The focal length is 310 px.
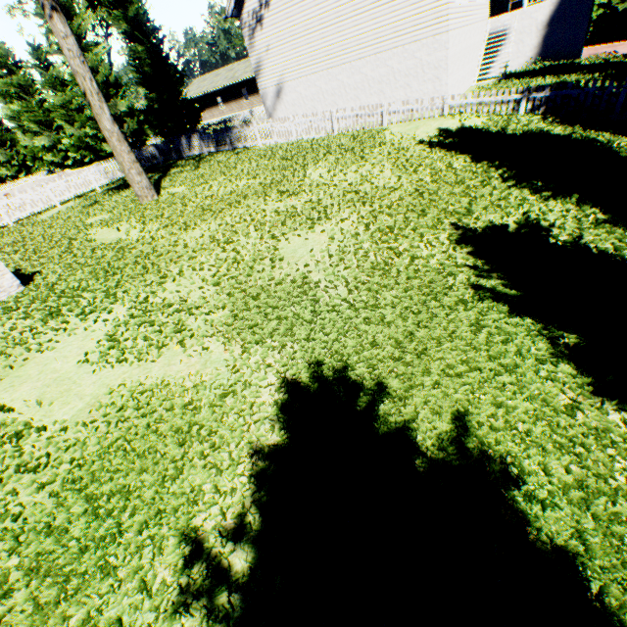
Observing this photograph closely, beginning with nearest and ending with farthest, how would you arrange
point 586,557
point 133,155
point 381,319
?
point 586,557, point 381,319, point 133,155

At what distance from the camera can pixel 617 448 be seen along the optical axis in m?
2.95

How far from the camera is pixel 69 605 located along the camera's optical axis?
260 cm

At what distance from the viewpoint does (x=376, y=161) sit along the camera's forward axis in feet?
33.2

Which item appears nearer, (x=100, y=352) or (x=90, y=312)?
(x=100, y=352)

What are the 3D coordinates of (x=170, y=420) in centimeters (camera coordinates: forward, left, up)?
(392, 178, -134)

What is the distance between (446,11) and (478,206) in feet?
36.5

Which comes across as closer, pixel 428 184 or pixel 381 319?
pixel 381 319

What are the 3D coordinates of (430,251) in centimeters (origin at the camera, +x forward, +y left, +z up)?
(586, -219, 116)

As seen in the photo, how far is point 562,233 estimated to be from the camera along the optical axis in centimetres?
577

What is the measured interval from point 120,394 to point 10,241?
50.2ft

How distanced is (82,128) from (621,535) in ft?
143

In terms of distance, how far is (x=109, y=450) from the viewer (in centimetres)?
374

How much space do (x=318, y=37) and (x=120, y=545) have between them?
19.6 meters

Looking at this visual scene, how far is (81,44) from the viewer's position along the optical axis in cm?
2588

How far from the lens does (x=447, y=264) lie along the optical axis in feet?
18.1

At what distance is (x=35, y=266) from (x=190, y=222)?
4.92 m

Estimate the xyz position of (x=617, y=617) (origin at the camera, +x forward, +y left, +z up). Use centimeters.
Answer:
(216, -209, -209)

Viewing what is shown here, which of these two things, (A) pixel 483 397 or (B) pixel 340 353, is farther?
(B) pixel 340 353

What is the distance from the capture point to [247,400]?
13.1ft

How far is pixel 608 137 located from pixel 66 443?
1446 centimetres

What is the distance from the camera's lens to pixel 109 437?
3.88 meters

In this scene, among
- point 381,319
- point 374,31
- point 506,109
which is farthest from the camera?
point 374,31
